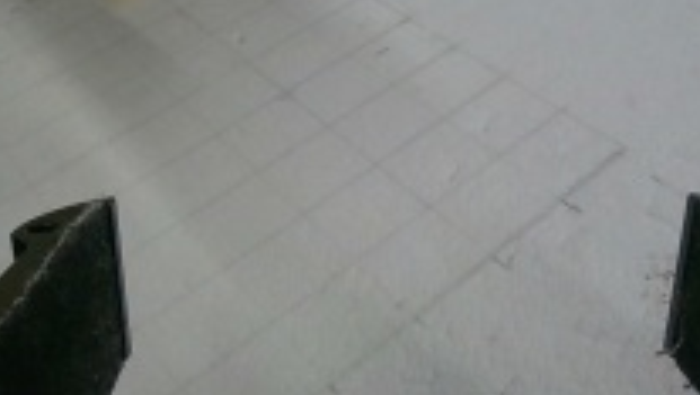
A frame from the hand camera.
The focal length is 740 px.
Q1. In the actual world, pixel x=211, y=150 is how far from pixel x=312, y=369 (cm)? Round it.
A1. Roughly 7 cm.

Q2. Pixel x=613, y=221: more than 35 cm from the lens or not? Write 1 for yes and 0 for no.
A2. 0

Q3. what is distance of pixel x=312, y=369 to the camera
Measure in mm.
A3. I'd estimate 152 mm.

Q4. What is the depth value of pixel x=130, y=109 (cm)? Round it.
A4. Pixel x=130, y=109 sits about 21 cm away.

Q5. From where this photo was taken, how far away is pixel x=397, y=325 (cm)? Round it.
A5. Close to 16 cm.

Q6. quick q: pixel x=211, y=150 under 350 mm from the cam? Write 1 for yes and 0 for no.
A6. 1

